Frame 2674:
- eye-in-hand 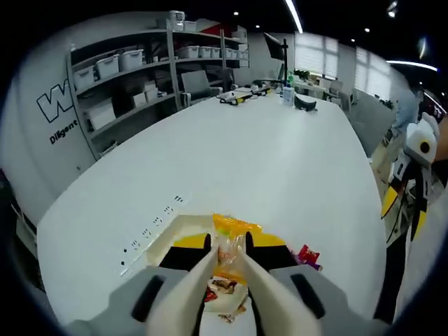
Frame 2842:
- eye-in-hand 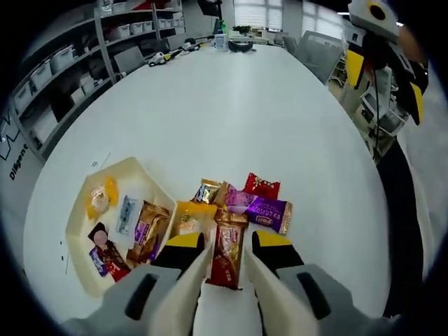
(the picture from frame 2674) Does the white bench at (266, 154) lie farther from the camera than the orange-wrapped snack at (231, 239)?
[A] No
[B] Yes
B
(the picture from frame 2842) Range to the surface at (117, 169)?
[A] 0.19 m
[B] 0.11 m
A
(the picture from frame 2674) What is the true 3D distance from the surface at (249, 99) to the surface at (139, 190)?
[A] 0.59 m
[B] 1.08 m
B
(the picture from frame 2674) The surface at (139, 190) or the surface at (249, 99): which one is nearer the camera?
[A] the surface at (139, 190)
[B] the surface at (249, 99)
A
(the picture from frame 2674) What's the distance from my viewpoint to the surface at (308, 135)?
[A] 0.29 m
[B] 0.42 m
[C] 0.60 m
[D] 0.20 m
C
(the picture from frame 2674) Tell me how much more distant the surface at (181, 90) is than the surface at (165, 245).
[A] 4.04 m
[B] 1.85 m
B
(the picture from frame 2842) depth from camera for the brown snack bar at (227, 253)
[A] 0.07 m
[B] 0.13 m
B
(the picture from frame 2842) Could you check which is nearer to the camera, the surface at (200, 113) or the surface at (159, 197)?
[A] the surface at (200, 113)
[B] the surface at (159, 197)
B
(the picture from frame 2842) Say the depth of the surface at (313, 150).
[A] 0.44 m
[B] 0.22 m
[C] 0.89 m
B
